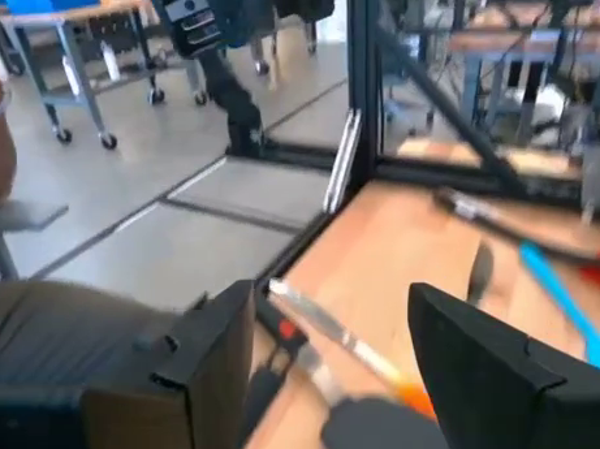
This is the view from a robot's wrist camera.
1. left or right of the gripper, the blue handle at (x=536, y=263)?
Right.
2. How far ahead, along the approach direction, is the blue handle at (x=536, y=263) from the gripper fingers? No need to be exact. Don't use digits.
Thirty-two centimetres.
